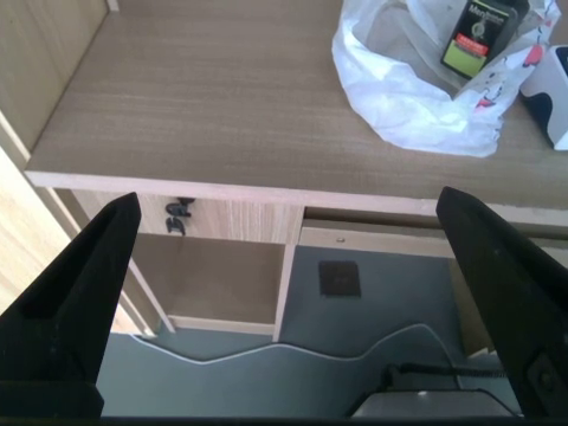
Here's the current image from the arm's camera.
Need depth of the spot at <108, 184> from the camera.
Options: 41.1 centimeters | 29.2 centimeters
41.1 centimeters
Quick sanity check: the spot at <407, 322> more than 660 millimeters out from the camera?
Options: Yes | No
Yes
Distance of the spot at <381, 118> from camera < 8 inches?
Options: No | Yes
No
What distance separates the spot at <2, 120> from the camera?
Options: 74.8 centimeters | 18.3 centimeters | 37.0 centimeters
37.0 centimeters
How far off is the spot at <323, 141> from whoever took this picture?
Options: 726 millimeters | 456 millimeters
456 millimeters
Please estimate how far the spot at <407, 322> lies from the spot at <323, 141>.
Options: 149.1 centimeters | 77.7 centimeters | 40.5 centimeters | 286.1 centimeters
77.7 centimeters
